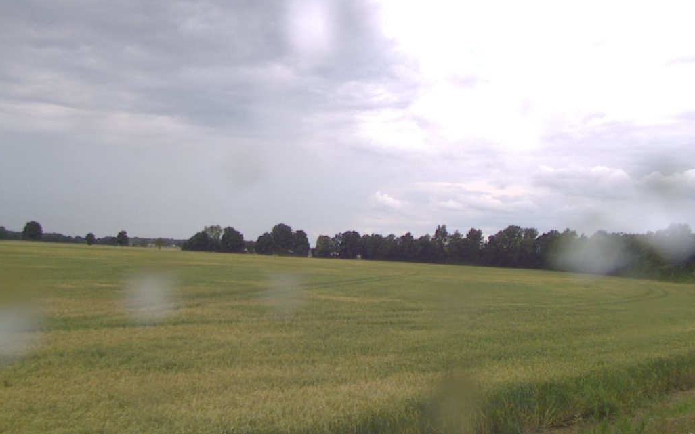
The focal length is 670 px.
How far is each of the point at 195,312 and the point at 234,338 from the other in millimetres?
7071

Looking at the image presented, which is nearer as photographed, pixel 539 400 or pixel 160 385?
pixel 160 385

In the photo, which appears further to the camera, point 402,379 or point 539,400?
point 402,379

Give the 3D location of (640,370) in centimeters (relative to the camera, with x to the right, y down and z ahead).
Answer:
(553, 280, 1280)

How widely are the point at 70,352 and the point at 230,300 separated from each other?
1815 cm

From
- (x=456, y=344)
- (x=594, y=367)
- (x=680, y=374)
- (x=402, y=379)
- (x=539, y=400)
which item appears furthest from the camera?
(x=456, y=344)

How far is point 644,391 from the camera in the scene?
1294 centimetres

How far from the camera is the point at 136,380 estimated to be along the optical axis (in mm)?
10416

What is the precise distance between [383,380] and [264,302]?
774 inches

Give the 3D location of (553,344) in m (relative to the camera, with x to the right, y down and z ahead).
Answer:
(5.47, 3.27, 17.95)

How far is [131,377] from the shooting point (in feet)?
34.7

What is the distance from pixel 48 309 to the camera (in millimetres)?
22468

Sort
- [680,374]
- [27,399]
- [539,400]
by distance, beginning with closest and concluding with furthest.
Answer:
1. [27,399]
2. [539,400]
3. [680,374]

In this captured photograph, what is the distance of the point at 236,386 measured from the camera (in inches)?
396

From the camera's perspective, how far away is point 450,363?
13.7 meters

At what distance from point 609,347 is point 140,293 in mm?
22203

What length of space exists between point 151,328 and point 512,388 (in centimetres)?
1114

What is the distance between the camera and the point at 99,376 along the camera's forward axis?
10442 mm

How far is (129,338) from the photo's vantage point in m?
16.1

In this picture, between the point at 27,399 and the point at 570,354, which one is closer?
the point at 27,399

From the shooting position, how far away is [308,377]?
10.9 meters

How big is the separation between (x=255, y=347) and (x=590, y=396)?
7029mm

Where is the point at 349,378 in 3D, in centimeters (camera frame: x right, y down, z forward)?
(5, 269, 1146)
